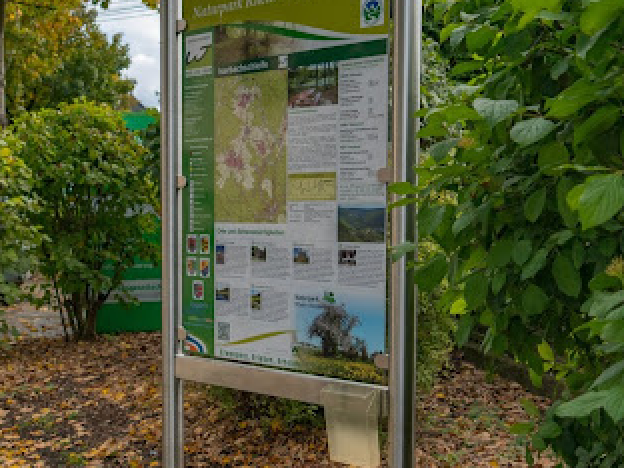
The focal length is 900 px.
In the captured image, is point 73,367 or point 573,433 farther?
point 73,367

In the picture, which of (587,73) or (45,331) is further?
(45,331)

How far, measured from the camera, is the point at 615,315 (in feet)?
5.20

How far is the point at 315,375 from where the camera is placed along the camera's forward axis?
11.6 ft

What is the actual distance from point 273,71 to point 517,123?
5.85ft

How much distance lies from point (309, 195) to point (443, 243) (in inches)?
49.6

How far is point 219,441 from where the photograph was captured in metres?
5.66

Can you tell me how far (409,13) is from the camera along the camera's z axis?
3.23 m

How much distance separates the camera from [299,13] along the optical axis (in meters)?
3.48

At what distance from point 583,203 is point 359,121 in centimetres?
191

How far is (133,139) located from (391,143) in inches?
240

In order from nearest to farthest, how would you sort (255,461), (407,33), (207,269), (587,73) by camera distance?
(587,73) < (407,33) < (207,269) < (255,461)

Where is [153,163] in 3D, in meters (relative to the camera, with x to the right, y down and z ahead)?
(-1.56, -0.70, 8.71)

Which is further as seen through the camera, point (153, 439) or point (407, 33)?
point (153, 439)

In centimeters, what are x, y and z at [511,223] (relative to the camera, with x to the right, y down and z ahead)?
(46, -3, 211)

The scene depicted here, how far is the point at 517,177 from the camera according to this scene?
80.8 inches

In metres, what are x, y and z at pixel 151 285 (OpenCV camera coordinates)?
(-1.71, 0.54, 9.43)

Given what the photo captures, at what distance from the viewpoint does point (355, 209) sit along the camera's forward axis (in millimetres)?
3385

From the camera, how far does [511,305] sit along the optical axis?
2.19 m

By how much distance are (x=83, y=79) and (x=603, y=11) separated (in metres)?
38.4

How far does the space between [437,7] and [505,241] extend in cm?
88

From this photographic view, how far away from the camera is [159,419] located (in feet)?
20.3

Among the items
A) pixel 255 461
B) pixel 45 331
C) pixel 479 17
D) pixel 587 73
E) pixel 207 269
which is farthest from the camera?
pixel 45 331
